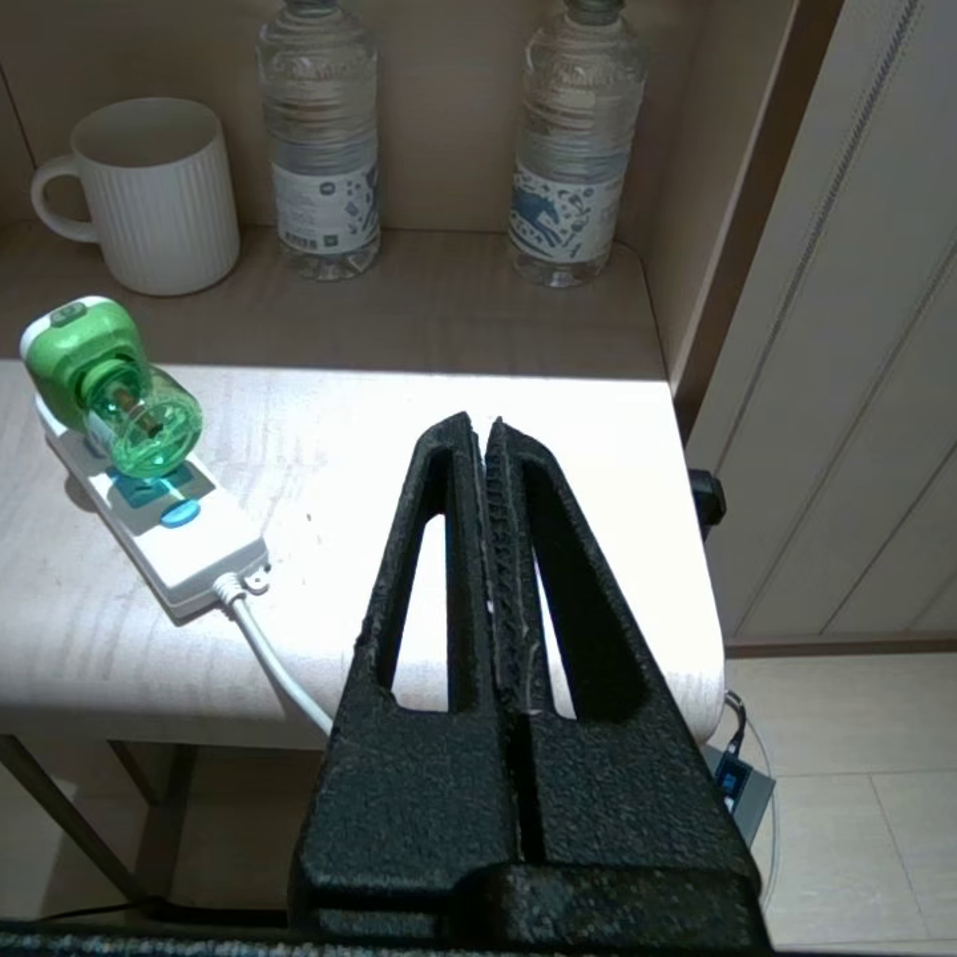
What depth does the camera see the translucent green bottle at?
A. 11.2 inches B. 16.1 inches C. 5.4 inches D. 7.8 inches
B
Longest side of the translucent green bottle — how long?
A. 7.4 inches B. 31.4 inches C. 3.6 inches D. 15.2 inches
C
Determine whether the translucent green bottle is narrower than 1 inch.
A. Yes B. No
B
